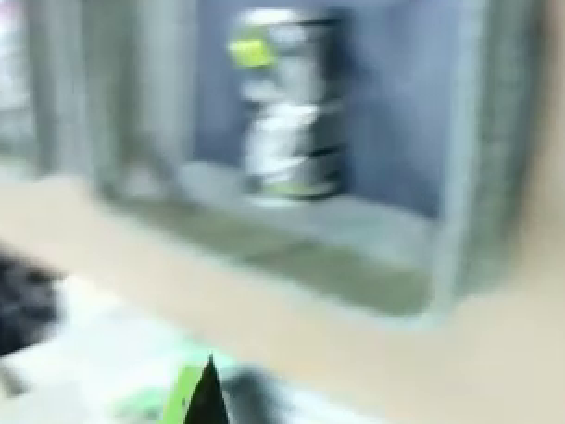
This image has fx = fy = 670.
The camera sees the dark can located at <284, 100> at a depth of 38.0 cm.
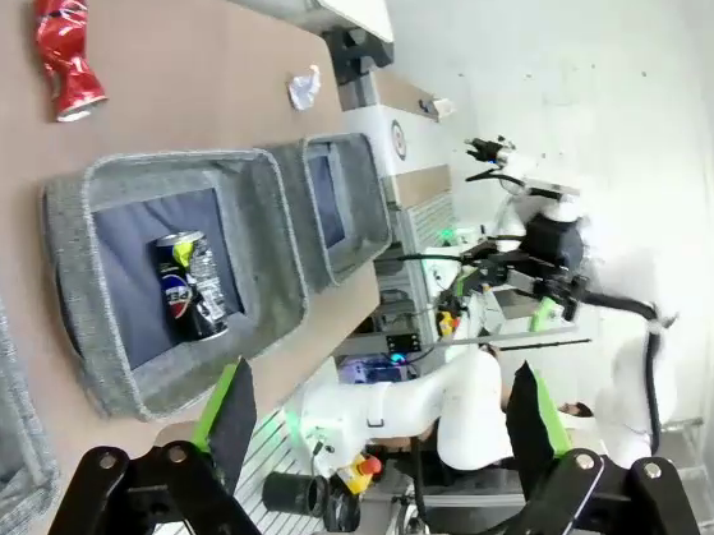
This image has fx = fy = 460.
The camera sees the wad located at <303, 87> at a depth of 75.4 cm.
